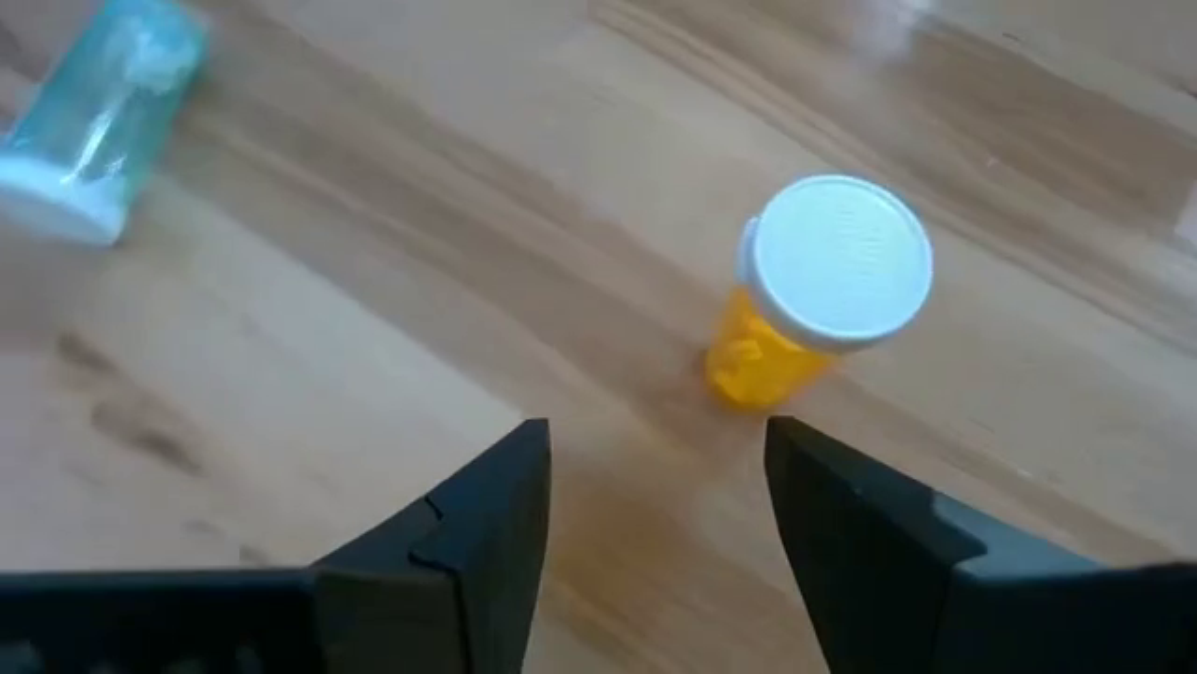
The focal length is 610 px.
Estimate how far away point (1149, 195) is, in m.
0.156
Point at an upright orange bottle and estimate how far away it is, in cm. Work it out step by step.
Pixel: (808, 298)
Edges: (758, 214), (845, 352)
Size in pixels = √((845 - 758)² + (352 - 214)²) = 163 px
Real size ≈ 2.2 cm
Depth = focal length × real size / size in pixels = 610 × 2.2 / 163 = 8.2 cm
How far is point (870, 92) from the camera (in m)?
0.166
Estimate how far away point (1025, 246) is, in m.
0.152
